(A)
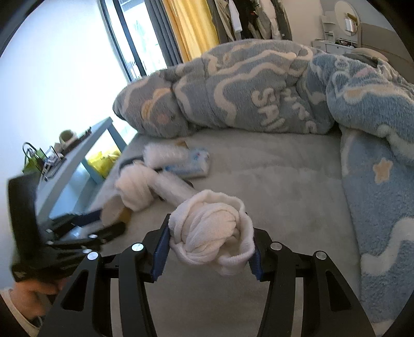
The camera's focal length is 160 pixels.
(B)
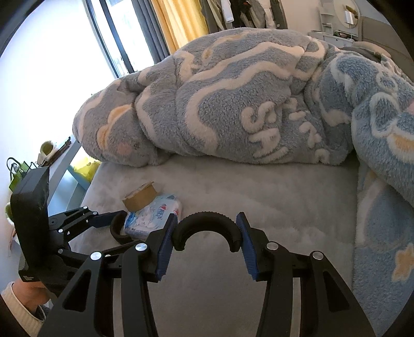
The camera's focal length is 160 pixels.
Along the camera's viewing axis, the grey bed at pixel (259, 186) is 19.4 cm out.
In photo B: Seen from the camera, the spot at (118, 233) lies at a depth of 17.6 cm.
